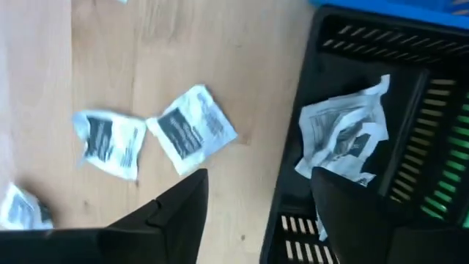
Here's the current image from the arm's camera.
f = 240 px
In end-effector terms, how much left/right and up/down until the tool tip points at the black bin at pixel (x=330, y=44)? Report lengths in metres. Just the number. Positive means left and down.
-0.05, -0.06
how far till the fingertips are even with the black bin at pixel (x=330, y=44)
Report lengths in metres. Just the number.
0.06
